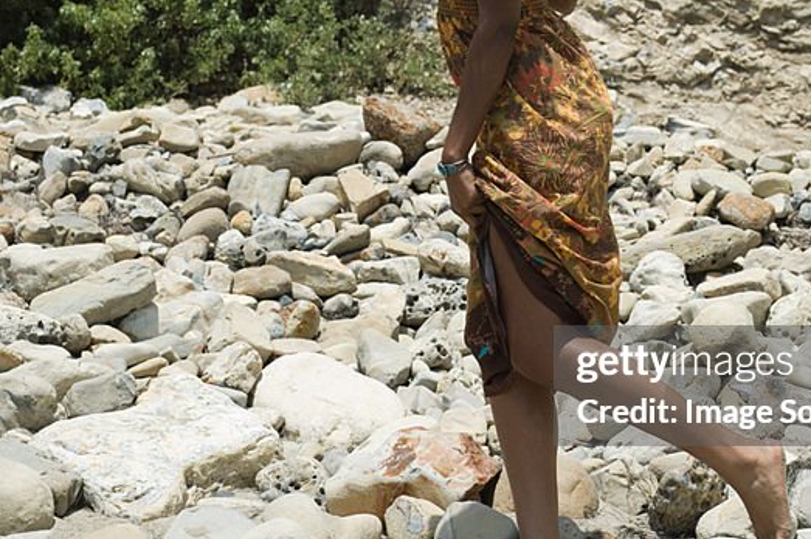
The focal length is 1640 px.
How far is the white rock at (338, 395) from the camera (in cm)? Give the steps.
Opposite edges: (264, 368), (378, 431)
Actual size ≈ 30.9 cm
Apparent size = sqrt((378 - 264)^2 + (431 - 368)^2) = 130 px
Distance = focal length * actual size / apparent size = 1640 * 30.9 / 130 = 389.8 cm
